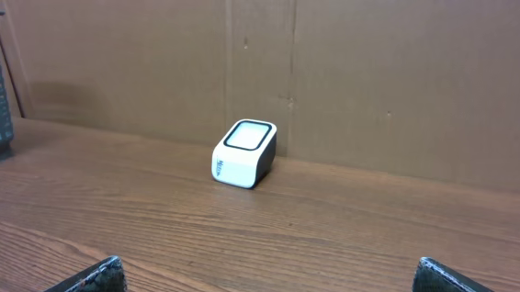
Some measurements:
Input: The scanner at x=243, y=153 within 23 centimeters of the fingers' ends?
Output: no
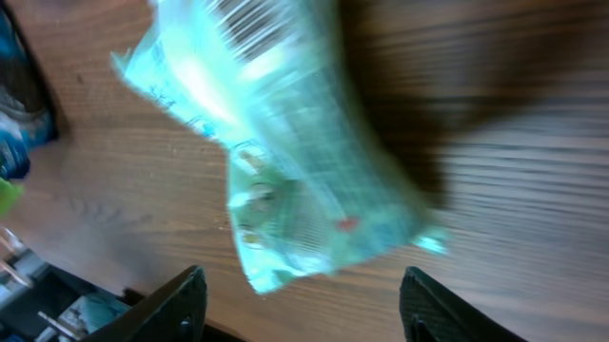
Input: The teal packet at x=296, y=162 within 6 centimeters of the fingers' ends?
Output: yes
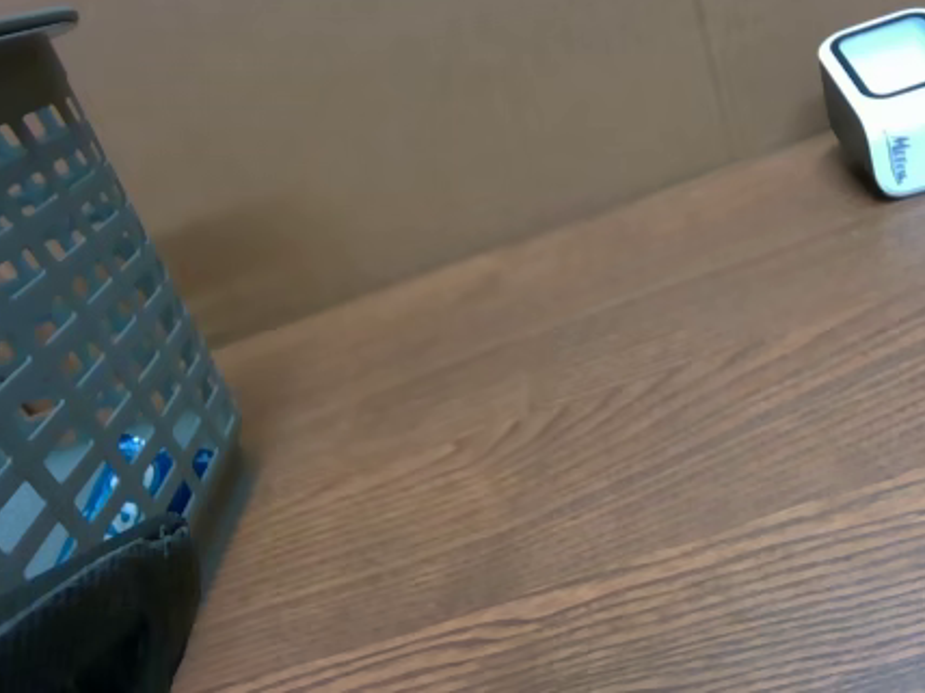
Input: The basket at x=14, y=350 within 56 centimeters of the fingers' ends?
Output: yes
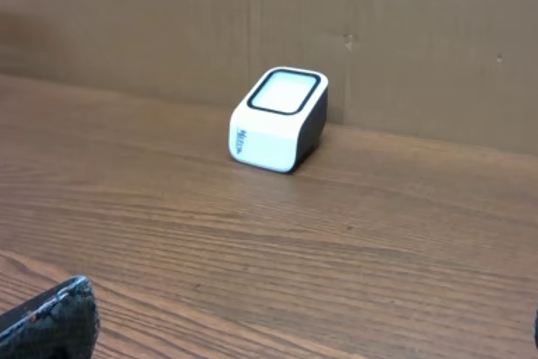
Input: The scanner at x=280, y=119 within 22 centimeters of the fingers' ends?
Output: no
